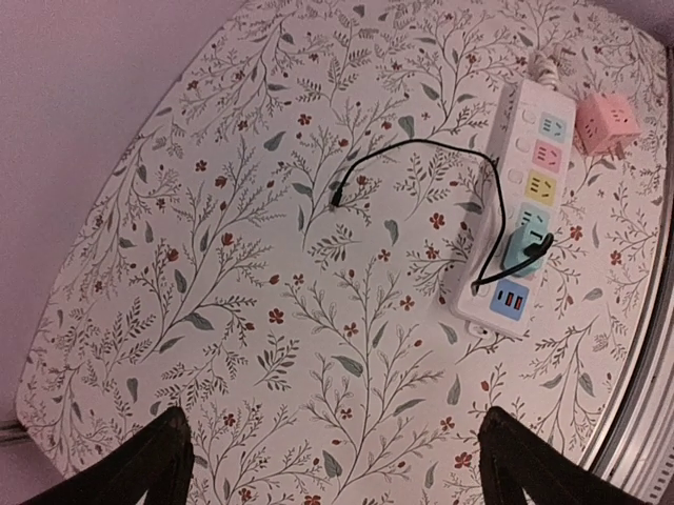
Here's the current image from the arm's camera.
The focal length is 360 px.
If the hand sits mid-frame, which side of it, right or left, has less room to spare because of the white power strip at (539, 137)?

Right.

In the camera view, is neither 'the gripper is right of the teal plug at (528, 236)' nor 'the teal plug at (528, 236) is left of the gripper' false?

No.

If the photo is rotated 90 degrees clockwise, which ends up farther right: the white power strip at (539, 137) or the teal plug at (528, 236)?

The white power strip.

